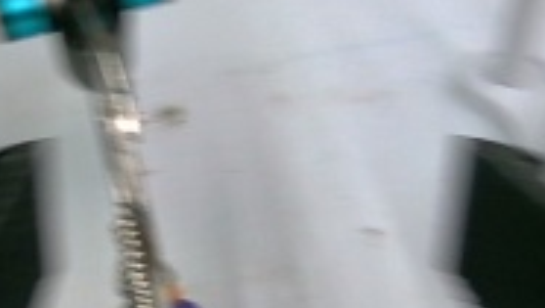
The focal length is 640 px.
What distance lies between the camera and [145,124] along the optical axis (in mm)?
413

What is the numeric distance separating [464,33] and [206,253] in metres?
0.270

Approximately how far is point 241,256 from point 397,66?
0.200 metres

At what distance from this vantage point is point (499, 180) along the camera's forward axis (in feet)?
0.294

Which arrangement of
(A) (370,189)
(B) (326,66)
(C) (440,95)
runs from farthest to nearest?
(B) (326,66) → (C) (440,95) → (A) (370,189)

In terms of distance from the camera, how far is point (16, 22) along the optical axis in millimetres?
160

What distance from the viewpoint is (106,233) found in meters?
0.340

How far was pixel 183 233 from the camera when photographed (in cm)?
33.9

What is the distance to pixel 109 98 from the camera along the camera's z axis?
0.163 metres

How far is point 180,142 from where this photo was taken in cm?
39.8

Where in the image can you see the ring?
(136, 271)

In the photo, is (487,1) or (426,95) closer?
(426,95)

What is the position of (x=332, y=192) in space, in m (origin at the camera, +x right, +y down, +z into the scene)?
(0.032, 0.021, 0.361)

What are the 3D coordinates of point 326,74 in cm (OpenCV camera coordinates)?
(3.6, -5.5, 45.2)

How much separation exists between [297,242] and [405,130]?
11.3 cm

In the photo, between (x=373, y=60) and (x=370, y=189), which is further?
(x=373, y=60)

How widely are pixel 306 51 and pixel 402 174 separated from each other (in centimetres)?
14.4

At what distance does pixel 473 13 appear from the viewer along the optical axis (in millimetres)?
507
